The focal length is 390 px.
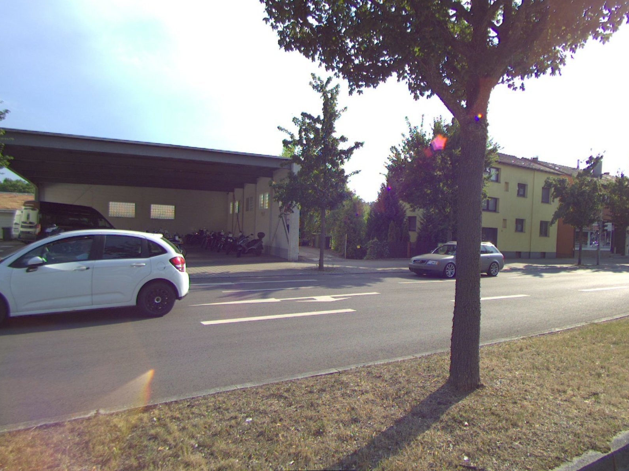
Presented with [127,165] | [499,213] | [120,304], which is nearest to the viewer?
[120,304]

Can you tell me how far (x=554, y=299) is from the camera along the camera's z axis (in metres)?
9.61

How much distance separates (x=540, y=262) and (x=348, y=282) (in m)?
18.9

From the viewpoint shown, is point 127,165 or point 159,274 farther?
point 127,165

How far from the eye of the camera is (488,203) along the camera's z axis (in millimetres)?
29962

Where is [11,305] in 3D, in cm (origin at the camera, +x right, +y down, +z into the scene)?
(-464, 103, 602)

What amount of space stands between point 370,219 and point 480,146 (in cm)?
2609

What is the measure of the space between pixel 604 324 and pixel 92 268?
842cm

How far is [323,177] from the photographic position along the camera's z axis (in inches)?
662

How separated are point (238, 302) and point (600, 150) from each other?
29088 millimetres

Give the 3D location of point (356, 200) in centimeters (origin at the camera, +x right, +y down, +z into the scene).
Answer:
(314, -251, 2897)

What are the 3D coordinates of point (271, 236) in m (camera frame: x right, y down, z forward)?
(-2.60, 0.05, 23.60)

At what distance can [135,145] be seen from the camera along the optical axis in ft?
54.4

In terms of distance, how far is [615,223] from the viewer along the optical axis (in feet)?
107

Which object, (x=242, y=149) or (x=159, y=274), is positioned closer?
(x=159, y=274)

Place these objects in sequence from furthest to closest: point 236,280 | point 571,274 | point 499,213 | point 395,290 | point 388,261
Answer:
point 499,213
point 388,261
point 571,274
point 236,280
point 395,290

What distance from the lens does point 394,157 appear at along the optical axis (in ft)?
71.1

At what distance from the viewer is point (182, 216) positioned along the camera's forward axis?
3610 cm

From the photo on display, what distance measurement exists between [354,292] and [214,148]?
450 inches

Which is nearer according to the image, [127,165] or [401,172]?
[401,172]

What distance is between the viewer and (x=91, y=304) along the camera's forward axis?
6.50 metres

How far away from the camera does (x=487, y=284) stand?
1240 cm

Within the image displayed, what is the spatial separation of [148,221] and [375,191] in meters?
20.3
